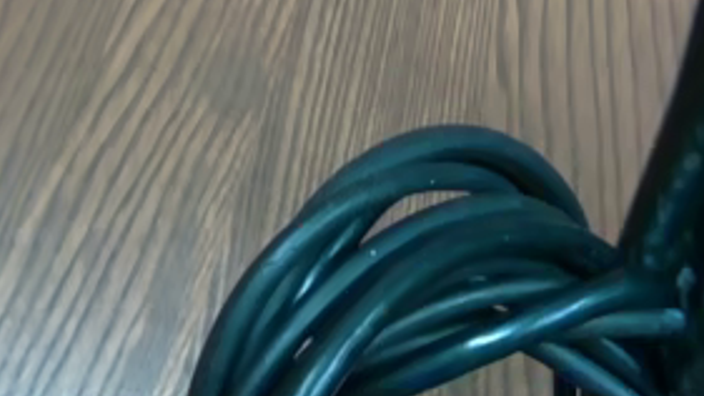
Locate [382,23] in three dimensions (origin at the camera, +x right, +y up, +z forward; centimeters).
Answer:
(1.2, 7.9, 37.6)

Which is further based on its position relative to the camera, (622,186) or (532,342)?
(622,186)

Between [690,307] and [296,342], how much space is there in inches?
2.08

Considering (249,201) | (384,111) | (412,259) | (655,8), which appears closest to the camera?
(412,259)

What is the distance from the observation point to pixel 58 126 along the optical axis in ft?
1.017

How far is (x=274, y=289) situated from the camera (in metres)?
0.096

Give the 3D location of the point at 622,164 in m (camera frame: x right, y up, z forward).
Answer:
(0.112, 0.014, 0.365)

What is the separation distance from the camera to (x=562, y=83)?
1.251 feet

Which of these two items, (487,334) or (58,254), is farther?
(58,254)

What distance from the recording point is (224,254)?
29.9 cm

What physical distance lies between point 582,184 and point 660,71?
0.272 ft

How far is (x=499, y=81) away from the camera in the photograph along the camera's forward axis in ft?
1.227

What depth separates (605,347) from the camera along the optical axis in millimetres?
113

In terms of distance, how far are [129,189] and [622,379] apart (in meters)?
0.225

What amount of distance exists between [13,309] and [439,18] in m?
0.230

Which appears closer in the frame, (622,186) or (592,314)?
(592,314)

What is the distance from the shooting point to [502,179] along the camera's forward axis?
4.46 inches

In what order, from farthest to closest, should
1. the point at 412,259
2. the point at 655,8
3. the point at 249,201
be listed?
the point at 655,8 > the point at 249,201 > the point at 412,259

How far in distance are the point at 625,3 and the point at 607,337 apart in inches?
13.39

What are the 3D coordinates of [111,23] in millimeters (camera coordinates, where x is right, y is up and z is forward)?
(-104, 76, 342)

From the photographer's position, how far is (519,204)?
0.364 feet

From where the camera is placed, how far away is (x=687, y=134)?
0.119 m

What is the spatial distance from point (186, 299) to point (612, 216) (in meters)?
0.177
